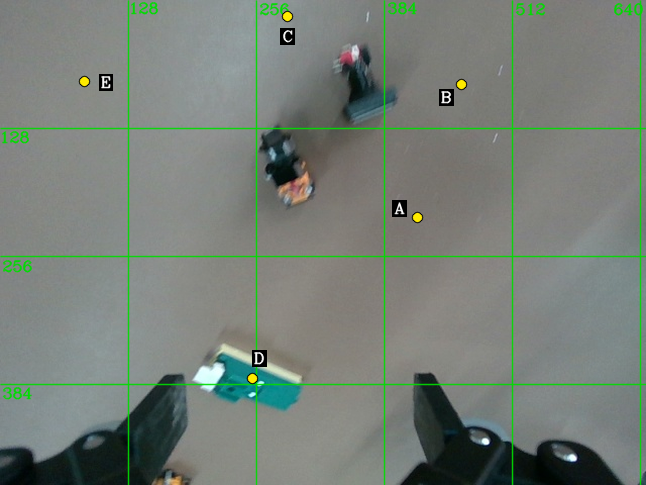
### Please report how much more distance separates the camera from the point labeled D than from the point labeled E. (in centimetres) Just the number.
12.5

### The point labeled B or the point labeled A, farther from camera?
point labeled A

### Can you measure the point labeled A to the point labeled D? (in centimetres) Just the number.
28.3

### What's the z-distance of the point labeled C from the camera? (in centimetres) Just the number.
35.6

